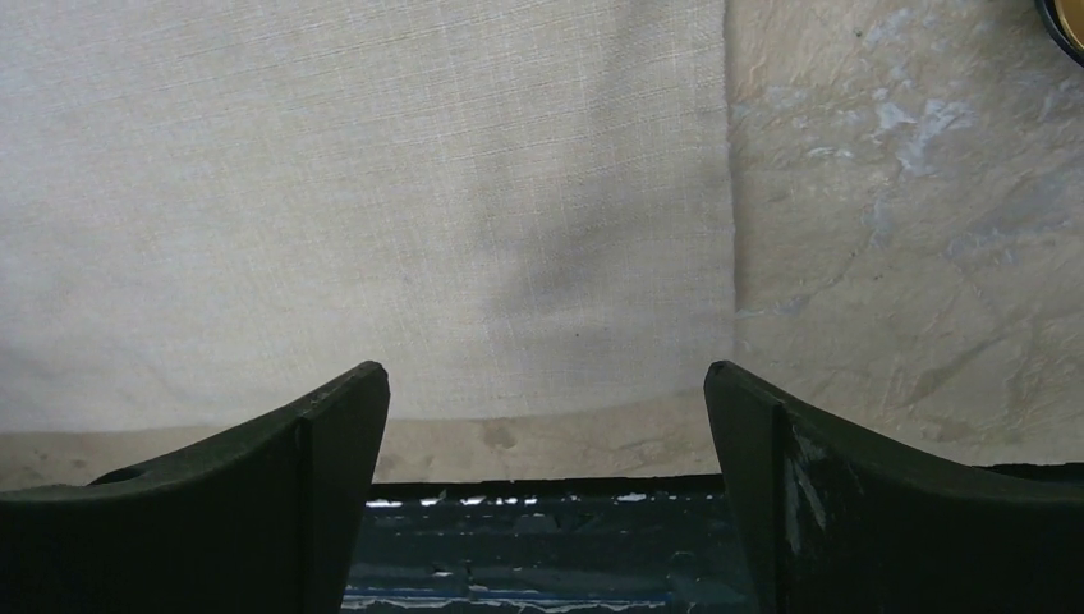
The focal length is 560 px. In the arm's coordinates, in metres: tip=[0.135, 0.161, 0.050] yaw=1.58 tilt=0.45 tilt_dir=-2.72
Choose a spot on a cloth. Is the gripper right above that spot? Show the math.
Cloth: at (332, 184)
Spot straight below the gripper: (571, 305)
Gap right in the image ≈ -0.077 m
Gap up in the image ≈ 0.038 m
Image right, in the arm's axes = (cos(yaw), sin(yaw)) = (cos(1.58), sin(1.58)) = (-0.009, 1.000)
Image up, in the arm's axes = (-sin(yaw), cos(yaw)) = (-1.000, -0.009)
Move = gap right · image right + gap up · image up = -0.077 · (-0.009, 1.000) + 0.038 · (-1.000, -0.009) = (-0.037, -0.077) m
Goal = tip + move = (0.135, 0.161) + (-0.037, -0.077) = (0.098, 0.084) m
Distance to move = √((-0.037)² + (-0.077)²) = 0.085 m
Lined up (within 0.02 m)? 0.085 ≥ 0.02, so no
